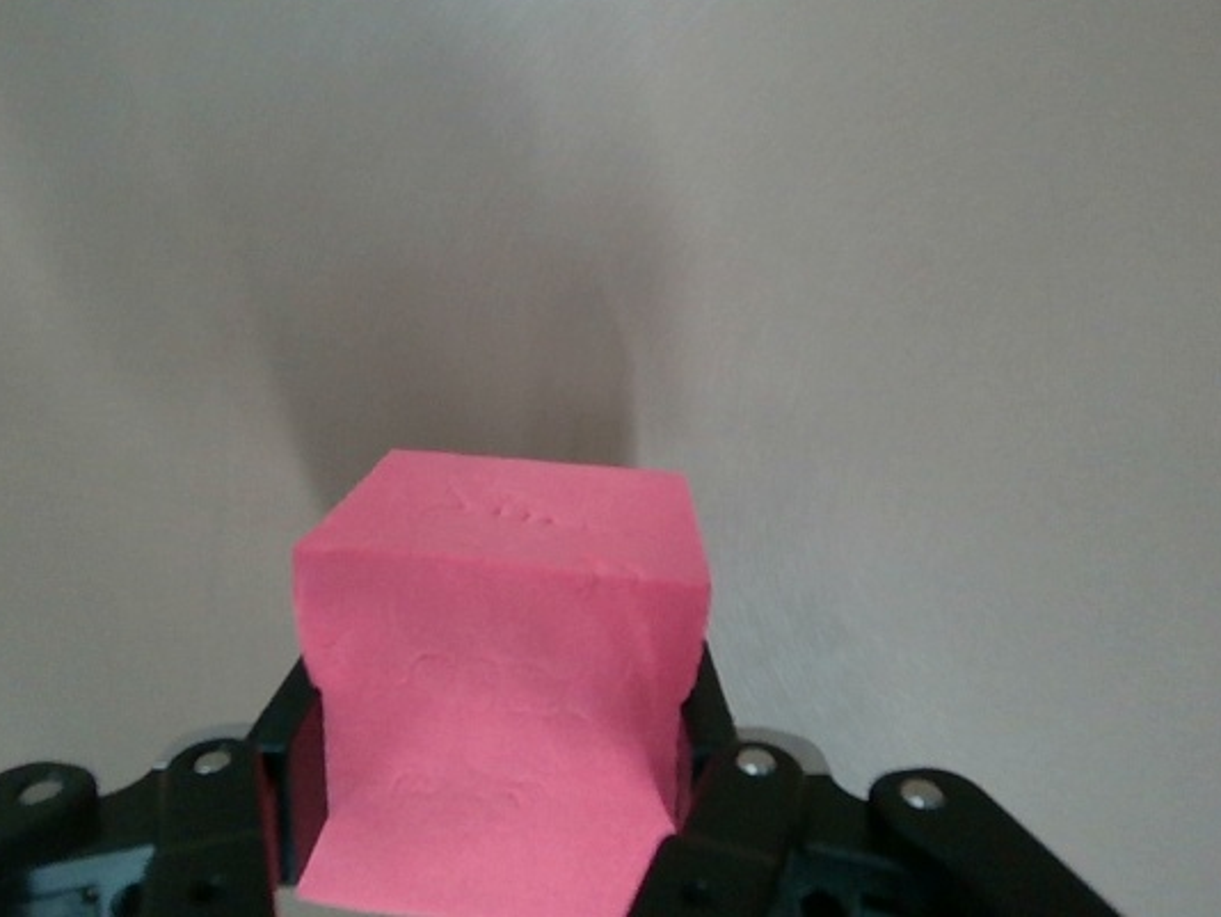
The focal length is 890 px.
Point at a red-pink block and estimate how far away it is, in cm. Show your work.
Position in the image: (501, 614)
Endpoints: (318, 683), (691, 683)
Apparent size = 691 - 318 = 373 px
Physical size ≈ 5.5 cm
Distance from the camera = focal length * physical size / apparent size = 890 * 5.5 / 373 = 13.1 cm
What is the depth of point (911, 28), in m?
0.198
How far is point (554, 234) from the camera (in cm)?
20.6
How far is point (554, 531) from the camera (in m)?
0.141
